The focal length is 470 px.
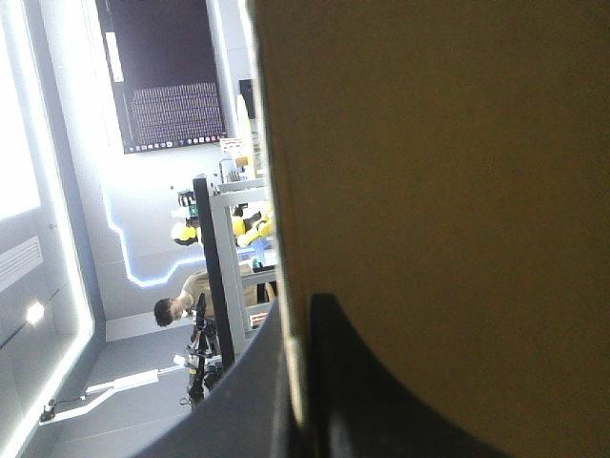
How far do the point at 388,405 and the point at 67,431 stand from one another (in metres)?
4.64

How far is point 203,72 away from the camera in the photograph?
14.816 ft

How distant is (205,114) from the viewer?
4.59 meters

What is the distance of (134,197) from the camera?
4.65m

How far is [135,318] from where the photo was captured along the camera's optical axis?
192.04 inches

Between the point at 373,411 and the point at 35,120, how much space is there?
15.290 ft

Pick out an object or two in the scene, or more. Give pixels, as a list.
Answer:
- board (438, 171)

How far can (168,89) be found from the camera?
4496 mm

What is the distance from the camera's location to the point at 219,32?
447.6 centimetres

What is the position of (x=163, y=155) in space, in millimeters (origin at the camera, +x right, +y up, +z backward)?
(-1345, 494, -4619)

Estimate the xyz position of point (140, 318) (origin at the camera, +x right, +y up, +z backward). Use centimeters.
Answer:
(-165.4, -116.2, -488.6)

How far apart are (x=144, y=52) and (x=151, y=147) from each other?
34.58 inches

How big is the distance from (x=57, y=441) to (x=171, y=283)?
1.62 meters

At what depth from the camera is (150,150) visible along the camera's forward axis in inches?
180.58

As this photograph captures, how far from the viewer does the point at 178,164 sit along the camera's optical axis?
4.66 metres
